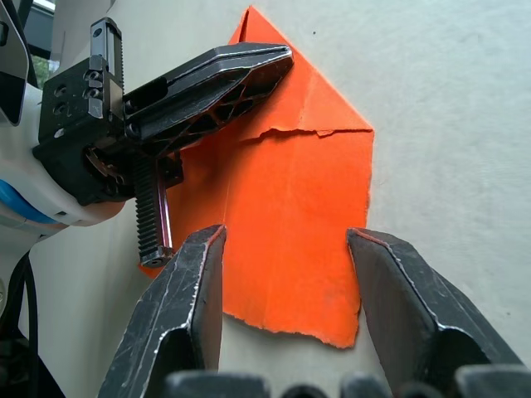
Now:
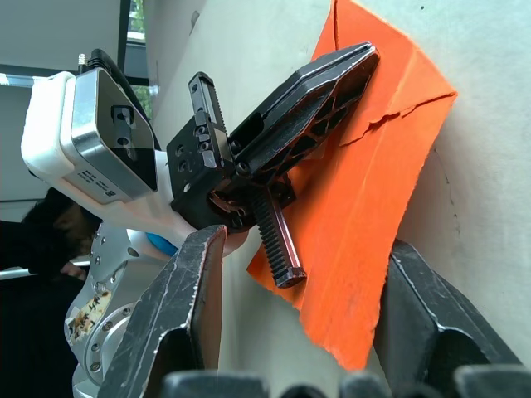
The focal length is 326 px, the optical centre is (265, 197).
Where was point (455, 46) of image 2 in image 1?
[332, 70]
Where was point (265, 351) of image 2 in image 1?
hidden
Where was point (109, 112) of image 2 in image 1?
out of view
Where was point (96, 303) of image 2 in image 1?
out of view
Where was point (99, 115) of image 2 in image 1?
out of view
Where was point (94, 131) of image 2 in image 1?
out of view
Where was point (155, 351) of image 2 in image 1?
on the gripper
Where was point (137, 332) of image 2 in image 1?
on the gripper
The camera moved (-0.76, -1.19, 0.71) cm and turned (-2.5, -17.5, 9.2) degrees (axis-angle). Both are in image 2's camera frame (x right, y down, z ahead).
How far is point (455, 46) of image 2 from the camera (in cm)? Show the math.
Same point in image 1: (332, 70)
Lens distortion: small
Without the rotation = (332, 70) rotated by (2.5, 17.5, -9.2) degrees = (422, 19)
Shift in x = 422 - 455 = -33 px
Pixels from centre = 422 - 265 = 157 px
Depth = (focal length * move right - pixels from centre * move ahead) / shift = (326 * (-0.76) - 157 * 0.71) / (-33) = (-247.76 - 111.47) / (-33) = -359.23 / (-33) = 10.9 cm
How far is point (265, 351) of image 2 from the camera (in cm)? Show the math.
Same point in image 1: hidden, so can't triangulate
Depth ~ 21.5 cm
